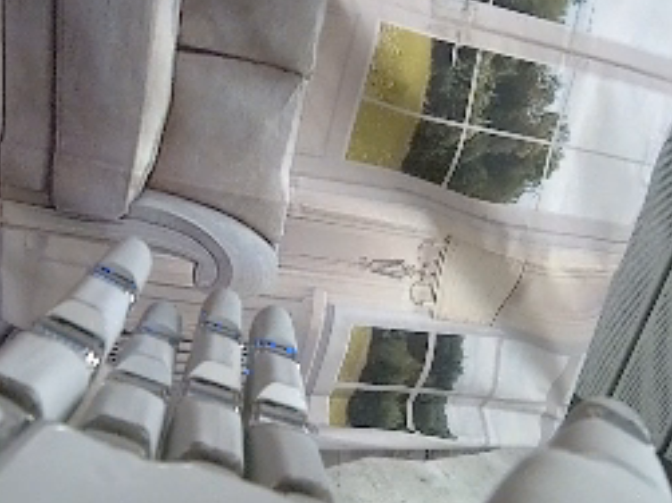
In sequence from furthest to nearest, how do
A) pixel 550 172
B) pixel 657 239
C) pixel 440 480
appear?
pixel 657 239
pixel 440 480
pixel 550 172

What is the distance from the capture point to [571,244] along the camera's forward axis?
83.8 cm

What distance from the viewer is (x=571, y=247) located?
0.839m

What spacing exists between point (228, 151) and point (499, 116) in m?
0.327

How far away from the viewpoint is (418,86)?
71.2cm

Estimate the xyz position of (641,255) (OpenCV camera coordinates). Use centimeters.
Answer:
(80.3, 1.9, 161.3)

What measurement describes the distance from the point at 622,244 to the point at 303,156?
0.473m

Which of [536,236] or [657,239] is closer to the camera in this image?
[536,236]

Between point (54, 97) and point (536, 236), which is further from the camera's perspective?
point (536, 236)

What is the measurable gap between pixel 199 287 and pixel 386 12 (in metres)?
0.355

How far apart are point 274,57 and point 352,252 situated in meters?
0.240

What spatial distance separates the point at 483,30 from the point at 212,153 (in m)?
0.337

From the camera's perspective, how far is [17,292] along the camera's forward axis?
0.662 metres

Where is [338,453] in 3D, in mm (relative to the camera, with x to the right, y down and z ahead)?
(3, 264, 809)

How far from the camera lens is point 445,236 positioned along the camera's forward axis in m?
0.825

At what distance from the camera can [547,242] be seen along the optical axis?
0.824m

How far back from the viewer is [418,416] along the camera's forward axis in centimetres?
86.7

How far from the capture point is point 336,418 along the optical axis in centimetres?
81.7

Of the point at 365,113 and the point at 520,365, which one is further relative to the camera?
the point at 520,365

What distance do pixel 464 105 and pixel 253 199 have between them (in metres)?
0.271

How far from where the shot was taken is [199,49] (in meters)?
0.690

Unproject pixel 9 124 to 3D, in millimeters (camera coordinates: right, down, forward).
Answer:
(-346, -121, 636)

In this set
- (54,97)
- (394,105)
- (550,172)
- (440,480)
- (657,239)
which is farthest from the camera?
(657,239)
